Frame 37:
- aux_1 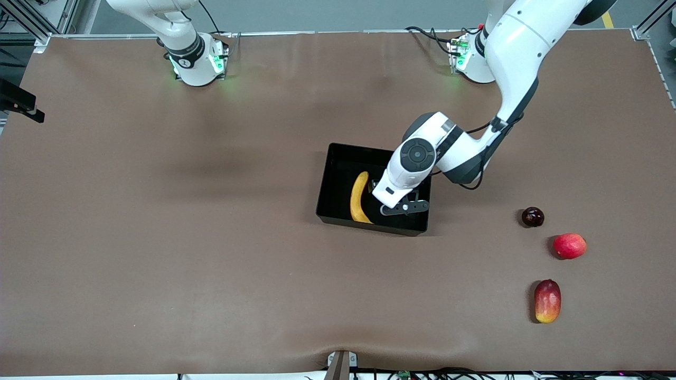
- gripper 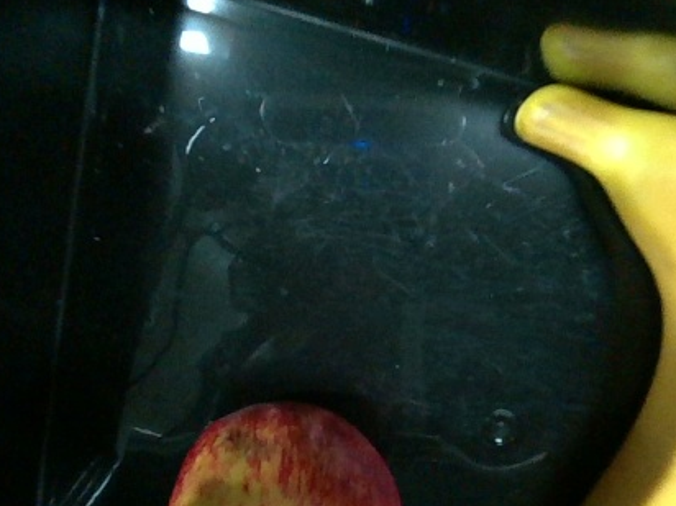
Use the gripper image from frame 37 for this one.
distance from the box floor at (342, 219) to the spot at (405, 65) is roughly 4.8 cm
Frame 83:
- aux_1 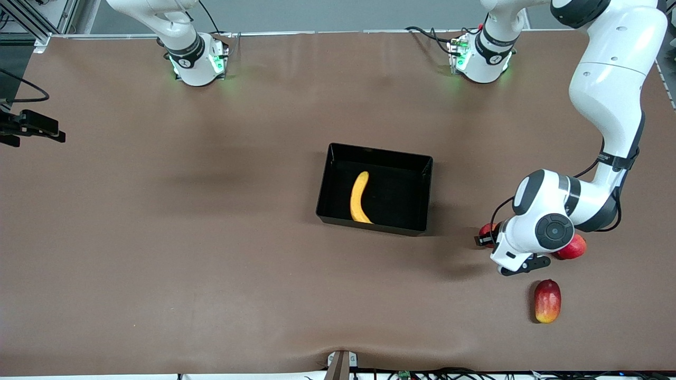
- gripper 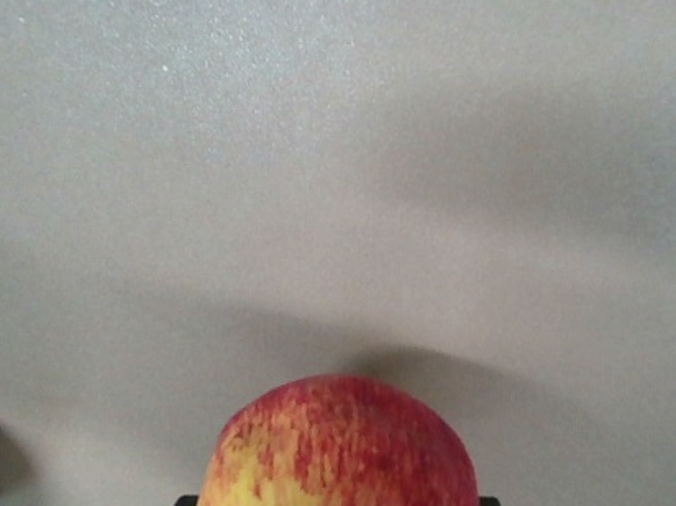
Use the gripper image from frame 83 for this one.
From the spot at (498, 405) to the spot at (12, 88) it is 17.0 cm.
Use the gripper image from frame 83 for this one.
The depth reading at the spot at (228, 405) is 20.4 cm.
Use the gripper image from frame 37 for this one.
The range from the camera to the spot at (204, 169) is 19.5 cm.
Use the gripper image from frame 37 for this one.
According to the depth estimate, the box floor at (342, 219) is 19.6 cm from the camera.
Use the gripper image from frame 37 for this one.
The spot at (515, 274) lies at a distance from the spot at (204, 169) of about 10.0 cm.
